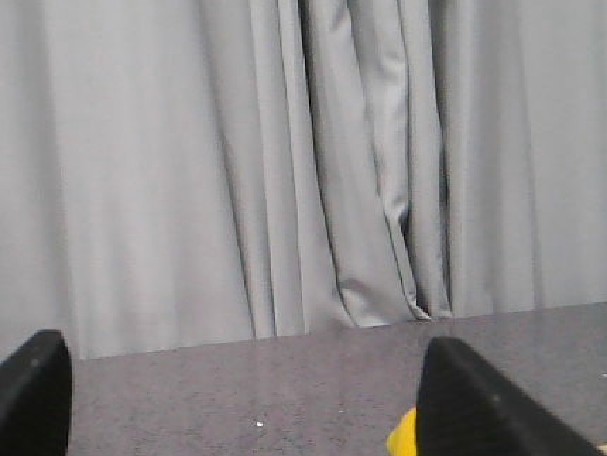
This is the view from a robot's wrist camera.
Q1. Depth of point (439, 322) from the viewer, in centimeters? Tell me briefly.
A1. Somewhere near 83.5cm.

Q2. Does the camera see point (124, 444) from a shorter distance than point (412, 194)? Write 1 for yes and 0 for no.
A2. 1

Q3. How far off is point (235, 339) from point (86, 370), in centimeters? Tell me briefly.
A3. About 16.9cm.

